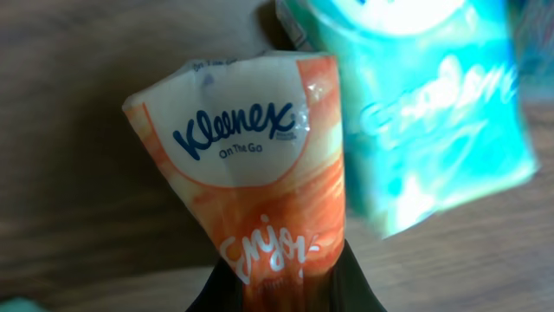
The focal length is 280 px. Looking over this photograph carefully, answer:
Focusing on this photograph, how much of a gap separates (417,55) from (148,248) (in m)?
0.104

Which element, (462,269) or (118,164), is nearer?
(118,164)

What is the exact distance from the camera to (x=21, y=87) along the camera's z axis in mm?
78

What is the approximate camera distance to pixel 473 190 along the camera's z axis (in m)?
0.097

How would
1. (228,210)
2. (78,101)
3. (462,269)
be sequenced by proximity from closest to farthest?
1. (228,210)
2. (78,101)
3. (462,269)

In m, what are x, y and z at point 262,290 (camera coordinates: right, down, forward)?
(-0.003, 0.030, 0.062)

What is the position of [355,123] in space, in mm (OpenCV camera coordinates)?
(22, -10, 81)

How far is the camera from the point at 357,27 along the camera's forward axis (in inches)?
3.01

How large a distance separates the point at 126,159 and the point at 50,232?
0.112ft

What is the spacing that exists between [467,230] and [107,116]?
138mm

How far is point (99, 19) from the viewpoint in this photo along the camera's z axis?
3.07 inches

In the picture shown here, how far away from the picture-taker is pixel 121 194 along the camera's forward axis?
0.089 meters

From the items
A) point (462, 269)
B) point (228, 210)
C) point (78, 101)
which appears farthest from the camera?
point (462, 269)

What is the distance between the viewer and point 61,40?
7.8cm

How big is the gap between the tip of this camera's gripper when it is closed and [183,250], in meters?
0.032

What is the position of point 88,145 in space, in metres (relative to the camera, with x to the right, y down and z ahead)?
(-0.057, -0.003, 0.085)

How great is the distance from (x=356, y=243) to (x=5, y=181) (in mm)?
116

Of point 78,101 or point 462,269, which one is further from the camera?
point 462,269

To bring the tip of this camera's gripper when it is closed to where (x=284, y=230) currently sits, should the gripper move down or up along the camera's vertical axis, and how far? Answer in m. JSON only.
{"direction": "up", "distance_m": 0.018}

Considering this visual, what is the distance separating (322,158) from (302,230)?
16 millimetres

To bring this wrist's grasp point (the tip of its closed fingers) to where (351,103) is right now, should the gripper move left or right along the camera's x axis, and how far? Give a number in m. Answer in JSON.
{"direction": "right", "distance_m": 0.021}

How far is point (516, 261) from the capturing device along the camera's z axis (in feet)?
0.398

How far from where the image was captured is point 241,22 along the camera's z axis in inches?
3.30

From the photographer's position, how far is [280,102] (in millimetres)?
57

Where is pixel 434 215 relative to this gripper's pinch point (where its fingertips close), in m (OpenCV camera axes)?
(0.062, -0.011, 0.014)

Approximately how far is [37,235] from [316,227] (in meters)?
0.089
